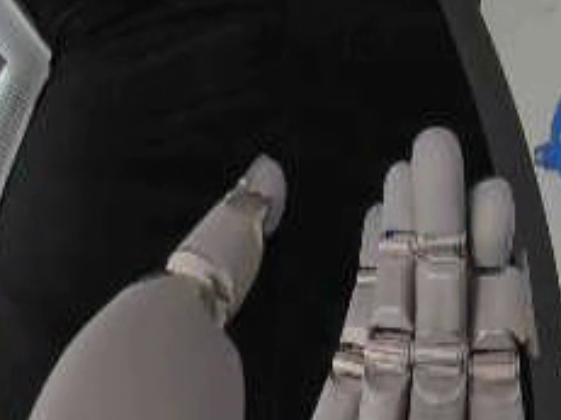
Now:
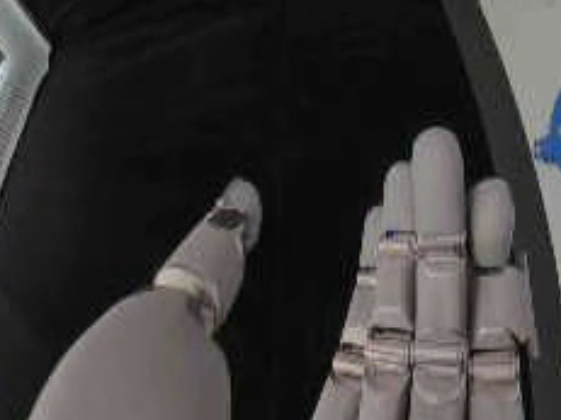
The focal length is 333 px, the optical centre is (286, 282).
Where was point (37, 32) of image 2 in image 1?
[38, 37]
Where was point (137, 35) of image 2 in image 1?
[138, 40]
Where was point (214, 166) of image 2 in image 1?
[216, 171]
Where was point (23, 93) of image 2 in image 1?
[24, 97]
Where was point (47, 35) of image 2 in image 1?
[47, 40]
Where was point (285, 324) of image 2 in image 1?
[287, 327]
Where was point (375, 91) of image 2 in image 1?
[375, 95]
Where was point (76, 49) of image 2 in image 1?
[77, 55]
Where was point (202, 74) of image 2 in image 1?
[203, 79]
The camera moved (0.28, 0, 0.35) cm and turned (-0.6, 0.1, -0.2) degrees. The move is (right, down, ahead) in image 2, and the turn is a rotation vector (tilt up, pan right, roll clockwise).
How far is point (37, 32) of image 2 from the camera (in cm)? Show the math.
Same point in image 1: (38, 37)
Lens distortion: too large to triangulate
Depth by eye ~ 129.9 cm
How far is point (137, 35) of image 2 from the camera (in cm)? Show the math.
Same point in image 1: (138, 40)
Lens distortion: too large to triangulate
Depth by eye ~ 116.3 cm
